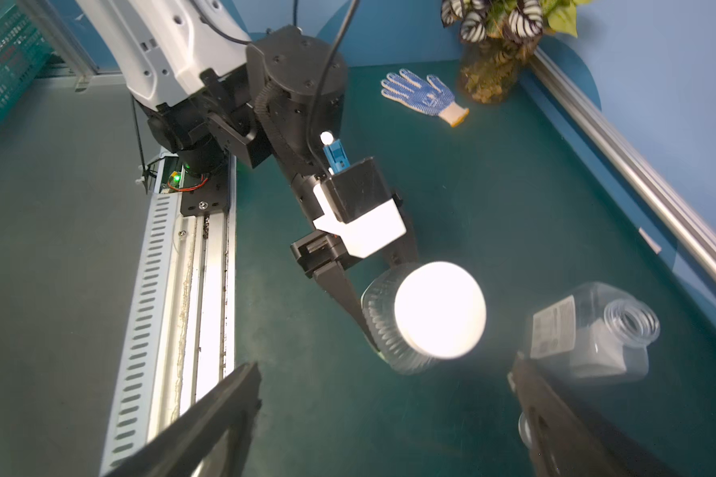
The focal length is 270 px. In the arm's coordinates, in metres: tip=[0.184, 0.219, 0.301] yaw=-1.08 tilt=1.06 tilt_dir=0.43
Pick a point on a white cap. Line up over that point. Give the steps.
White cap: pixel (440, 312)
Spot straight below the gripper: (361, 409)
Offset right in the image ≈ 0.020 m
Offset up in the image ≈ 0.025 m
Image right, in the arm's axes = (cos(yaw), sin(yaw)) = (cos(-1.08), sin(-1.08)) = (0.471, -0.882)
Image up, in the arm's axes = (-sin(yaw), cos(yaw)) = (0.882, 0.471)
Move = offset right · image right + offset up · image up = 0.020 · (0.471, -0.882) + 0.025 · (0.882, 0.471) = (0.031, -0.006) m
Target = tip + move = (0.184, 0.219) + (0.031, -0.006) = (0.215, 0.213) m
Length of the move = √(0.031² + (-0.006)²) = 0.032 m
Already lined up (within 0.02 m)? 0.032 ≥ 0.02, so no
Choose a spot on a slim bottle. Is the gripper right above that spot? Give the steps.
Slim bottle: pixel (590, 335)
Spot straight below the gripper: (361, 409)
Offset right in the image ≈ 0.224 m
Offset up in the image ≈ 0.058 m
Image right, in the arm's axes = (cos(yaw), sin(yaw)) = (cos(-1.08), sin(-1.08)) = (0.471, -0.882)
Image up, in the arm's axes = (-sin(yaw), cos(yaw)) = (0.882, 0.471)
Move = offset right · image right + offset up · image up = 0.224 · (0.471, -0.882) + 0.058 · (0.882, 0.471) = (0.157, -0.170) m
Target = tip + move = (0.184, 0.219) + (0.157, -0.170) = (0.341, 0.049) m
Length of the move = √(0.157² + (-0.170)²) = 0.231 m
Lined up (within 0.02 m)? 0.231 ≥ 0.02, so no
